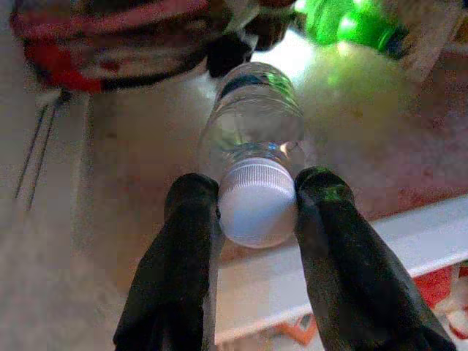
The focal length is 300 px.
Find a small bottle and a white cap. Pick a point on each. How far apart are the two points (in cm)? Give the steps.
Small bottle: at (251, 153), depth ≈ 10.5 cm
White cap: at (257, 194), depth ≈ 8.7 cm
Gap across the image ≈ 1.3 cm
Depth gap = 10.5 - 8.7 = 1.8 cm
Distance = sqrt(gap across the image^2 + depth gap^2) = sqrt(1.3^2 + 1.8^2) = 2.2 cm
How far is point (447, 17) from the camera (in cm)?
31.1
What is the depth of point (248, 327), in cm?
14.3
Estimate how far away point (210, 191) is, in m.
0.088
